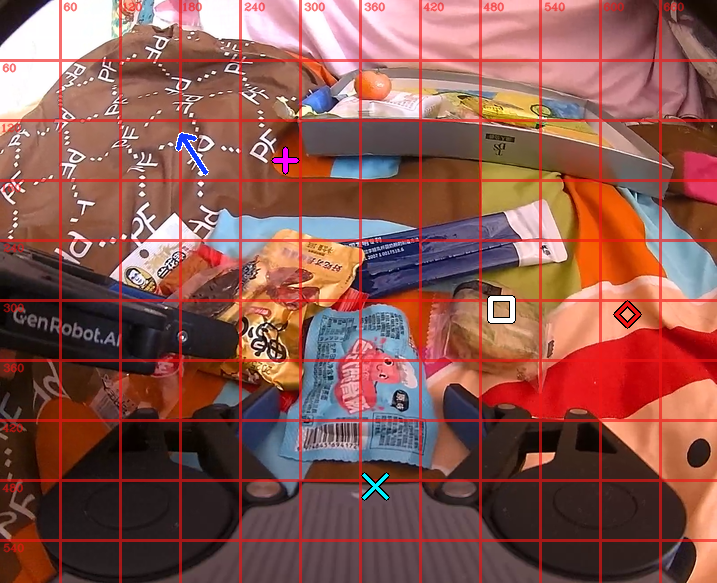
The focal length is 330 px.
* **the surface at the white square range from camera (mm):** 162
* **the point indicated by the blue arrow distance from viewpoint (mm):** 235
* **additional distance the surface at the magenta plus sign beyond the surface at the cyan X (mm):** 221
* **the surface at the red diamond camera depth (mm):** 161
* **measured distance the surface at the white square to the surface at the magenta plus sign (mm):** 230
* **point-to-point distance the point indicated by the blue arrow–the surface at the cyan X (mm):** 306
